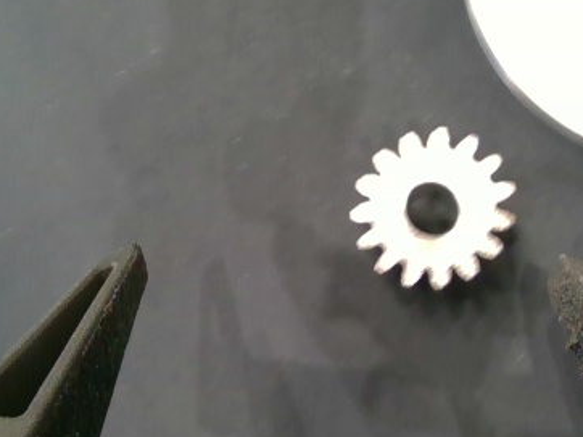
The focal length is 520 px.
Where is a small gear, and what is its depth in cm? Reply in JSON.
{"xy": [435, 216], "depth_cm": 15.8}
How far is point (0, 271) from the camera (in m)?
0.190
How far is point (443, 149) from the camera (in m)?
0.149
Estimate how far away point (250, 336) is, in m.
0.177
